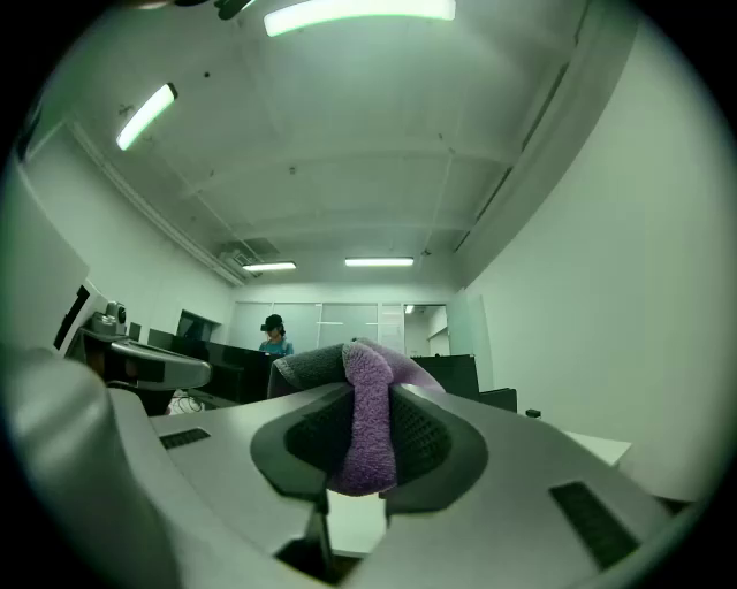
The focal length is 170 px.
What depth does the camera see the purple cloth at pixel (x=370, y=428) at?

0.088 metres

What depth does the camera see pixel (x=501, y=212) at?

2.246 metres

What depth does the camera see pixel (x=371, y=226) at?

3.125 metres

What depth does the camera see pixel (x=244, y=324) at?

3.694 metres

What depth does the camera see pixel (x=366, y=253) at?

4.125 metres

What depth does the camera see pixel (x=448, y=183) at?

2.451 metres

